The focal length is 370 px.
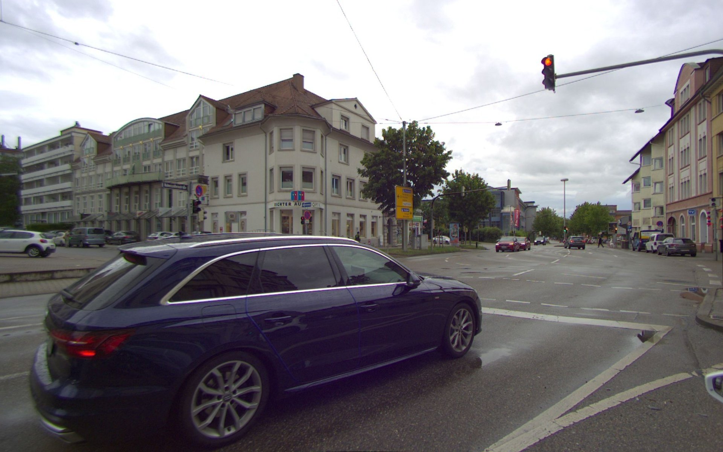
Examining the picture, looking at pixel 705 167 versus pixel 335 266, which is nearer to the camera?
pixel 335 266

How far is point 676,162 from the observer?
41.0 m

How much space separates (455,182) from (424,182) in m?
21.2

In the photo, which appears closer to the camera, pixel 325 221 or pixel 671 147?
pixel 325 221

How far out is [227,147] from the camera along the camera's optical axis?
36.9 m

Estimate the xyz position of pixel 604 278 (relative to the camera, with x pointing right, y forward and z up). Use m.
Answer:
(7.67, 11.81, -1.53)

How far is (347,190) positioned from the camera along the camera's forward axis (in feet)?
129

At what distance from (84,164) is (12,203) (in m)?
36.9

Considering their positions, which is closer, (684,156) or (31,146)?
(684,156)

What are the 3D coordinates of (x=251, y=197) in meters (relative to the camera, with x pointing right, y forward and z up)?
(-10.60, 34.77, 2.77)

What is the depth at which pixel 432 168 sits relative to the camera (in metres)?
30.6

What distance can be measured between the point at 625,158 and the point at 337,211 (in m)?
51.6

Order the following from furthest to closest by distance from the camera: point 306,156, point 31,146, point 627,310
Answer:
point 31,146
point 306,156
point 627,310

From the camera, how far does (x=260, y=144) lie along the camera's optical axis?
34.1 meters

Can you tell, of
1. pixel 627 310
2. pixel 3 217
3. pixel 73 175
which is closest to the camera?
pixel 627 310

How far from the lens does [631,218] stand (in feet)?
199

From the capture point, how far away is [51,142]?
63.7 metres

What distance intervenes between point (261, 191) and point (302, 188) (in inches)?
178

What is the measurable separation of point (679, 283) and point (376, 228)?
33.9 metres

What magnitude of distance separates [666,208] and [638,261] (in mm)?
34334

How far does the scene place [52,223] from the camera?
55.3 metres

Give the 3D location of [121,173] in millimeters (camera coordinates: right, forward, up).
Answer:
(-30239, 46219, 6570)

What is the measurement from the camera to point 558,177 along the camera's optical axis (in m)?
58.1
